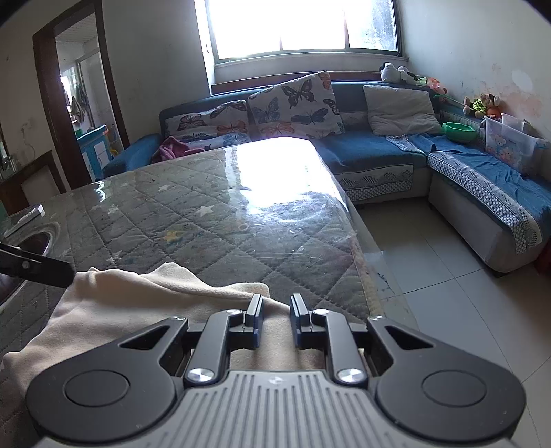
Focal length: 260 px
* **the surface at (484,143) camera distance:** 124.1 cm
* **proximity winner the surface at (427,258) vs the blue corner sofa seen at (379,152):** the surface at (427,258)
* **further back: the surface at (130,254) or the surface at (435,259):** the surface at (435,259)
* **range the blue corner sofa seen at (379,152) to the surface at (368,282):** 137.1 cm
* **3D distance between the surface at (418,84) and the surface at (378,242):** 158.1 cm
